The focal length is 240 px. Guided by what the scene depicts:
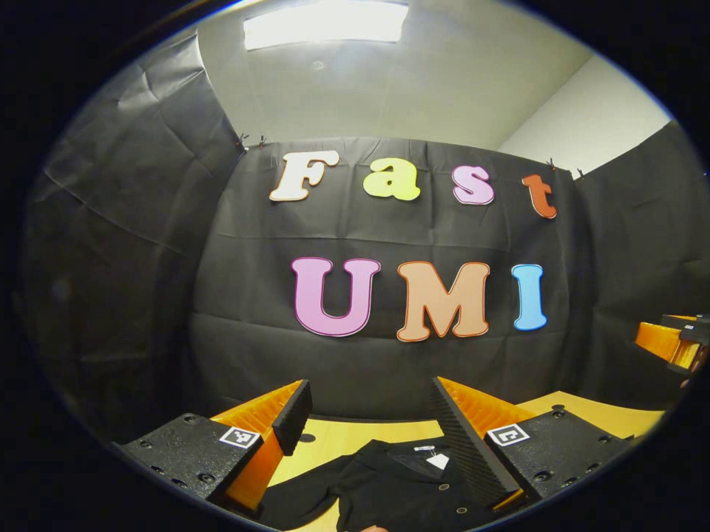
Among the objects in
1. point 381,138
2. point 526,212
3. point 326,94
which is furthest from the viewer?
point 326,94

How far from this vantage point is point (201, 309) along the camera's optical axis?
750 millimetres

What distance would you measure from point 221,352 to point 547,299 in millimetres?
1238

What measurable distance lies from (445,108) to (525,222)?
6.289ft

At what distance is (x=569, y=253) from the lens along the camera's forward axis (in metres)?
0.691

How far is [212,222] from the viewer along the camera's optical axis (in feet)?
2.898

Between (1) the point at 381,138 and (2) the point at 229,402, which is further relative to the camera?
(1) the point at 381,138

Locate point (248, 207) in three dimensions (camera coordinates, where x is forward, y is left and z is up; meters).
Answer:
(0.900, 0.459, 0.280)

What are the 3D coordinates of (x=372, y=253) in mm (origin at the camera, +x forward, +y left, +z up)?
(790, -59, 50)

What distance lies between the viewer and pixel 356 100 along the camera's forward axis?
171.8cm

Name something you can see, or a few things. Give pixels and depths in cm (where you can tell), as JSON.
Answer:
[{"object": "black garment", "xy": [386, 485]}, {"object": "wooden table", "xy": [349, 437], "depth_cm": 48.2}, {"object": "ceiling light", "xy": [322, 22]}]

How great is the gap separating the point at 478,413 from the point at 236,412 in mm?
119

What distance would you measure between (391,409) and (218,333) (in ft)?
2.203

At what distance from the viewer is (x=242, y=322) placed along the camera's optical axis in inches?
28.91

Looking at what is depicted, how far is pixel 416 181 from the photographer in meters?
0.870

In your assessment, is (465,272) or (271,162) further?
(271,162)

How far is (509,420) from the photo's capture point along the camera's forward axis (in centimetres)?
6.5

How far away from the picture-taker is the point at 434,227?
0.804 metres
